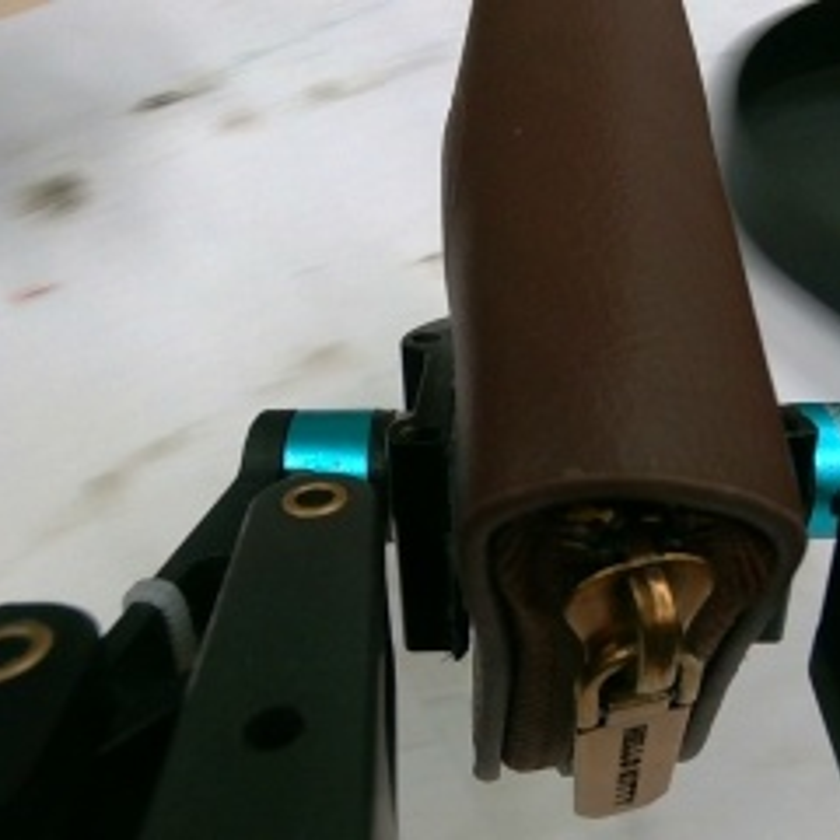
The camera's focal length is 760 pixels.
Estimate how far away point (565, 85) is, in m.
0.091
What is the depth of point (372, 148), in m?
0.288
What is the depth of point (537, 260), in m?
0.079
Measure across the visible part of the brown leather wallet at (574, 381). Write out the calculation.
Actual size ~ 3.1 cm
Opposite edges: (458, 392), (764, 365)
Apparent size = sqrt((764 - 458)**2 + (392 - 365)**2) = 307 px
